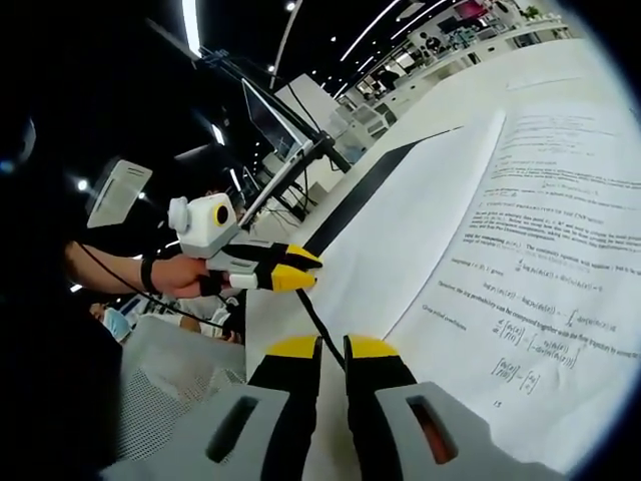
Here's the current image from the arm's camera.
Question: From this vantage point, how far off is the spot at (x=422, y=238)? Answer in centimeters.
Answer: Approximately 14.9 cm

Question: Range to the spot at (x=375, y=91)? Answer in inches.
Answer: Approximately 161.7 in

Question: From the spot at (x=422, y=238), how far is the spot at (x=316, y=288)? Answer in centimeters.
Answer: Approximately 12.6 cm

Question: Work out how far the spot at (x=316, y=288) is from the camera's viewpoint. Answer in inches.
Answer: Approximately 8.9 in

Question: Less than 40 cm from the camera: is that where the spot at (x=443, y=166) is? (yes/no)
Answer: Yes

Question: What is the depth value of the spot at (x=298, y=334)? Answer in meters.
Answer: Approximately 0.196 m

